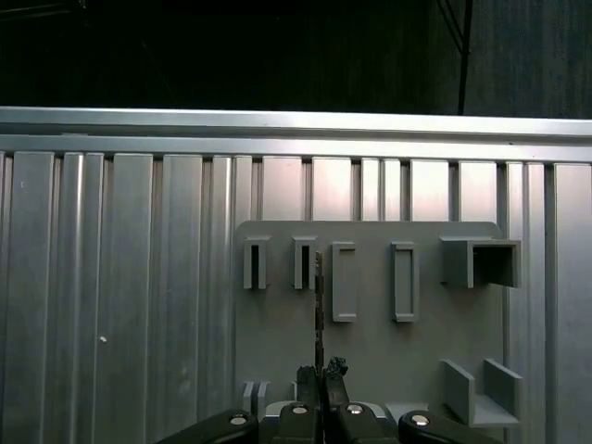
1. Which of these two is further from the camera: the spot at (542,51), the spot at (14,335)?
The spot at (542,51)
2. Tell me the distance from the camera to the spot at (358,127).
Approximately 12 inches
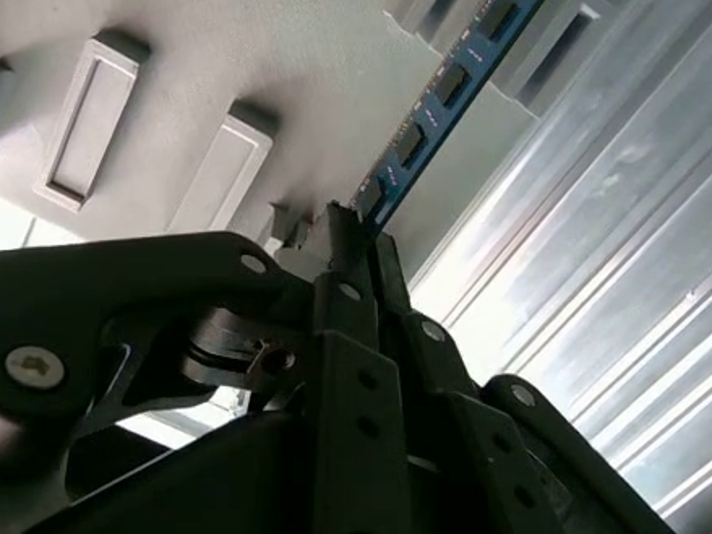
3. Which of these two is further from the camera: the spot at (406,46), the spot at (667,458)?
The spot at (667,458)
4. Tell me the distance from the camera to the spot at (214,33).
Approximately 8 inches
